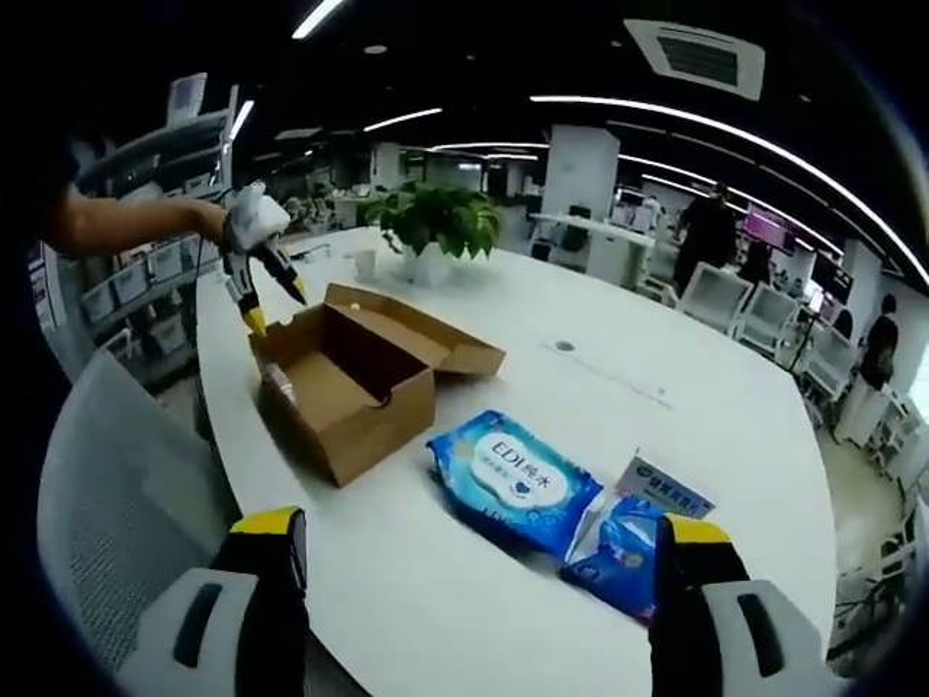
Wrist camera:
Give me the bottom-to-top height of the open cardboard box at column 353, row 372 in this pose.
3.7 in
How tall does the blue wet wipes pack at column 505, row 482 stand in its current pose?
1.5 in
